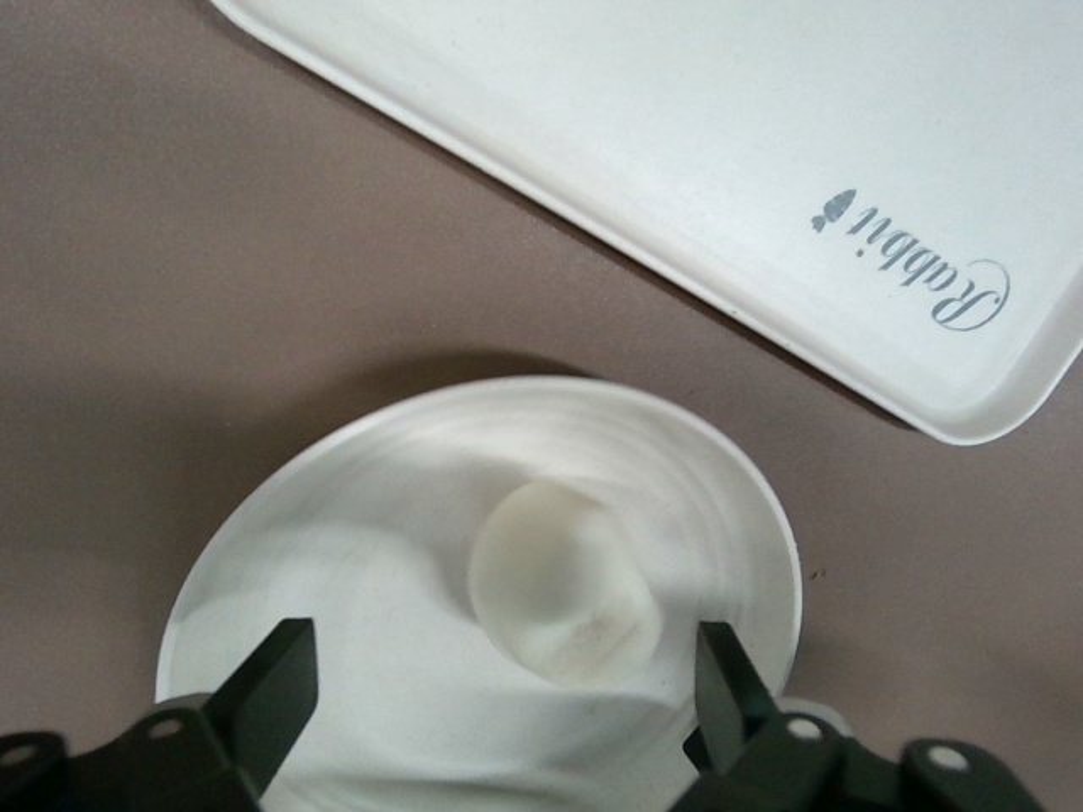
Width of the bun please. 50 mm
Depth to the bun, please. 188 mm
